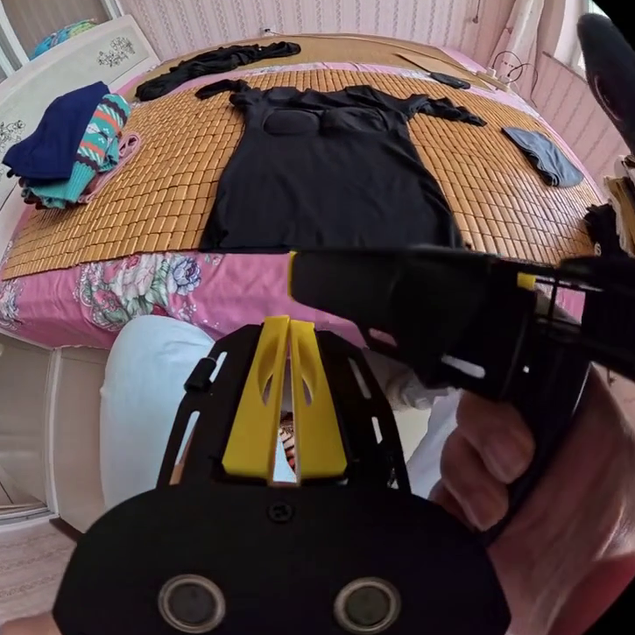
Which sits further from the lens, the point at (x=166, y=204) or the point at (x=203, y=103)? The point at (x=203, y=103).
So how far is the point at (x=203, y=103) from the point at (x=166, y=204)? Approx. 19.1 in.
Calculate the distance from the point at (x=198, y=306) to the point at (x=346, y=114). Approx. 20.4 in.
